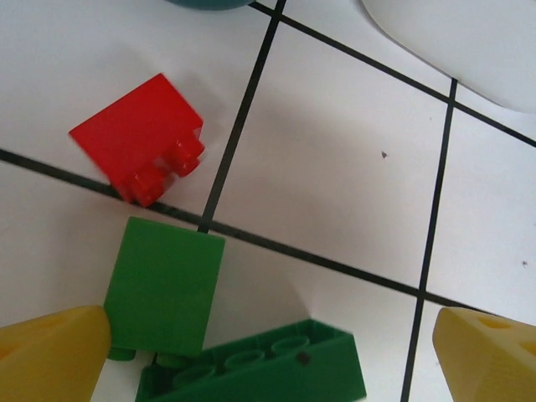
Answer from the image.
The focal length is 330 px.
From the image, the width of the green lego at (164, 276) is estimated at 3.1cm.
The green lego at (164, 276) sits 10.2cm from the camera.
